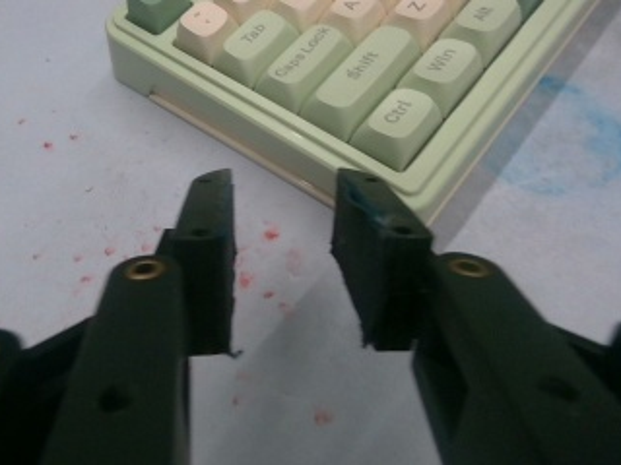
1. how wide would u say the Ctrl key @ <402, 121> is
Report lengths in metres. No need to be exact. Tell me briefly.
The Ctrl key @ <402, 121>: about 0.02 m.
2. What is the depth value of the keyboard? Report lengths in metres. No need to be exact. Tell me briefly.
About 0.12 m.
